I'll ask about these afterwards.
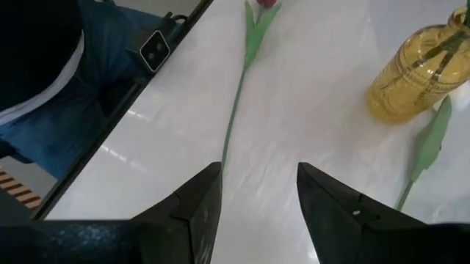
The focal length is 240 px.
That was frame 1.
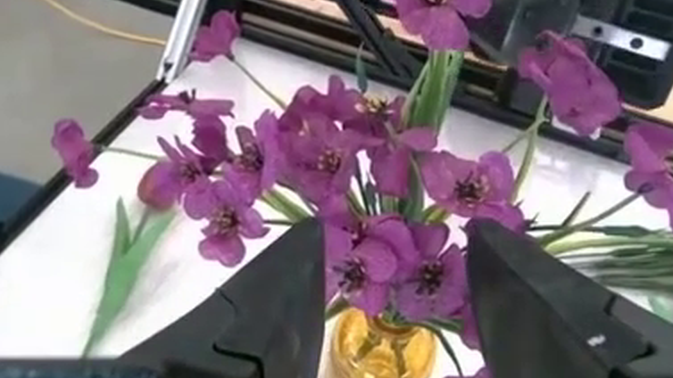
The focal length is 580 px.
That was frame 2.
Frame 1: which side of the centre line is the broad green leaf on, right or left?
right
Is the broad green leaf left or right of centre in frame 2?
left
